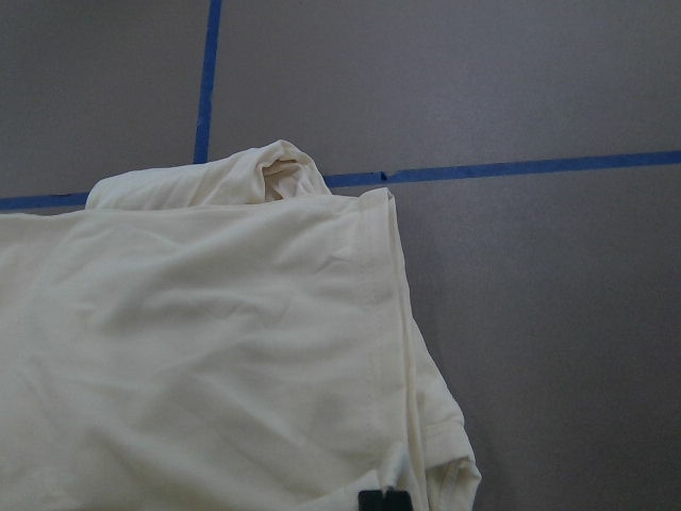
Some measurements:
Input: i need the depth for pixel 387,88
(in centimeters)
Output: 36.7 centimeters.
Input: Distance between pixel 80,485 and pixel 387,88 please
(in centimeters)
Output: 31.7 centimeters.
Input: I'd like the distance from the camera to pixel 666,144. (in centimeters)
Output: 33.0 centimeters.
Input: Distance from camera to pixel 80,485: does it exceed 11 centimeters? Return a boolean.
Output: True
